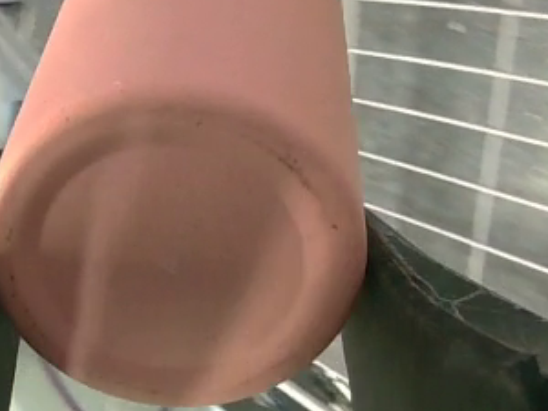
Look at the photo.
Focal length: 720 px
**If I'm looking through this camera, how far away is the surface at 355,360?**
13.4 centimetres

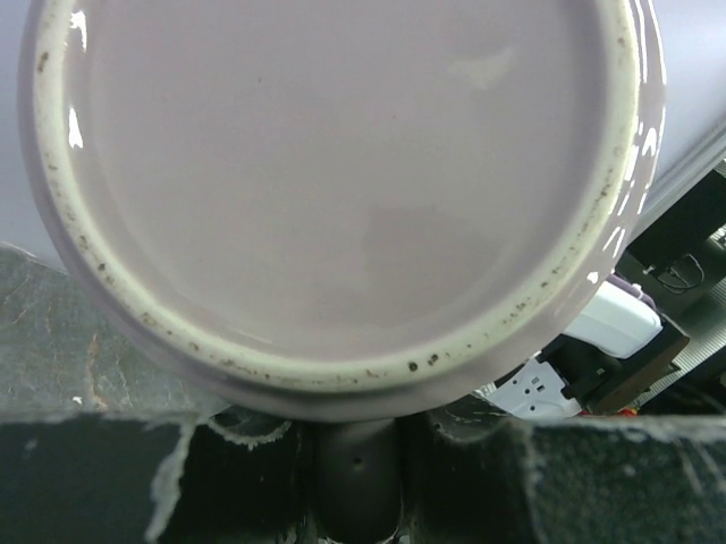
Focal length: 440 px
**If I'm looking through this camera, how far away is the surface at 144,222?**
6.5 centimetres

